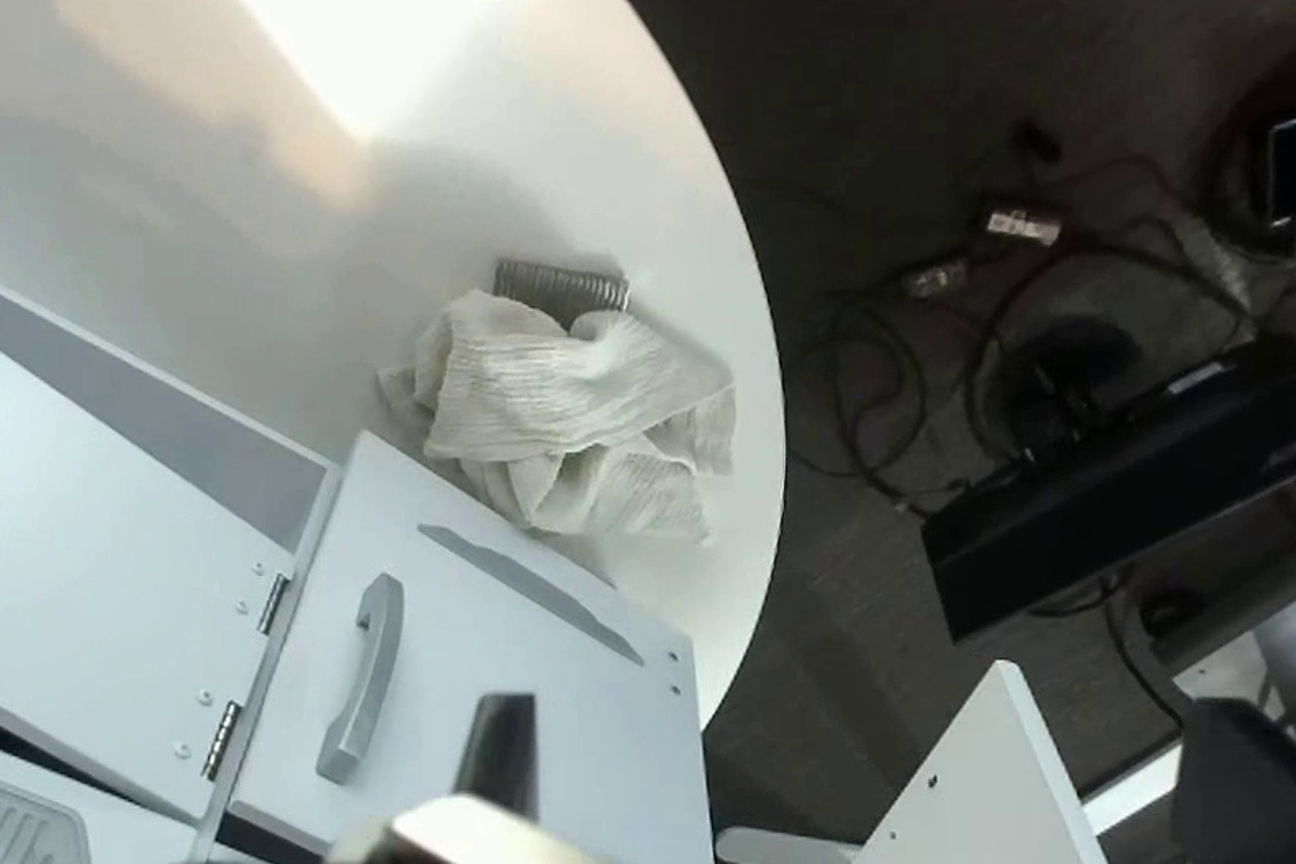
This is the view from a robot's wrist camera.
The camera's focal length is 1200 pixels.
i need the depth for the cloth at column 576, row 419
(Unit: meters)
0.699 m
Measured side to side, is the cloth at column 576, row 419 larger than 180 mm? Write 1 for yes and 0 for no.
0
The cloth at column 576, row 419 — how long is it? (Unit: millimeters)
218 mm
